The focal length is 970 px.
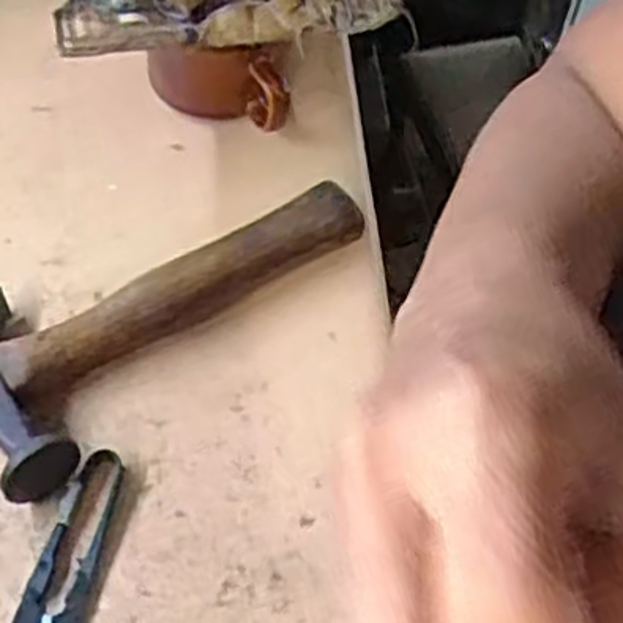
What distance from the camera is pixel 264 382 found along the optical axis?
437 millimetres

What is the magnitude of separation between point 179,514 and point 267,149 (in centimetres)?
20.6

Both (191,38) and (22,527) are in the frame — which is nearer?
(22,527)

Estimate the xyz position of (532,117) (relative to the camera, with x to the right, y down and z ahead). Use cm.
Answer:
(7.7, -6.8, 34.5)

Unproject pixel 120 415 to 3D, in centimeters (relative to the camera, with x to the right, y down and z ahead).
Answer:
(-8.3, 4.5, 42.1)

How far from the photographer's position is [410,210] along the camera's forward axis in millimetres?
842

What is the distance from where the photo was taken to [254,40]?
0.465 metres

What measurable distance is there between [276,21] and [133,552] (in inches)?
9.94

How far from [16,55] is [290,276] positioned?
0.212 metres

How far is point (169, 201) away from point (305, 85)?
4.03 inches

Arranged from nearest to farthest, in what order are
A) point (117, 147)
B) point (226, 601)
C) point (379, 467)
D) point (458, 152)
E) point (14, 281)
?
point (379, 467)
point (226, 601)
point (14, 281)
point (117, 147)
point (458, 152)

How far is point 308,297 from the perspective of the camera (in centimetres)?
46.1

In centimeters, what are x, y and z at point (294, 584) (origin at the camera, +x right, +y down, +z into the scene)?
(-0.7, 10.8, 38.9)

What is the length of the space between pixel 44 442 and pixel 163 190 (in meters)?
0.164

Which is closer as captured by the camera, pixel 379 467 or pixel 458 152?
pixel 379 467

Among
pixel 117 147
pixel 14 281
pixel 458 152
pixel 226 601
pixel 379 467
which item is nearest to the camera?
pixel 379 467

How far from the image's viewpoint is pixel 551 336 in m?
0.197

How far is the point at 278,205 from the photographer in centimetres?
47.5

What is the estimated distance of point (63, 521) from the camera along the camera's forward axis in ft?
1.273

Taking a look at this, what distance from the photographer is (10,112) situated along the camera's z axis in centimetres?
50.7

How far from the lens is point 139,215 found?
47.9cm

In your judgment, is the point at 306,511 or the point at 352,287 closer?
the point at 306,511

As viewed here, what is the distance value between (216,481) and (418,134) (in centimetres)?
52.7
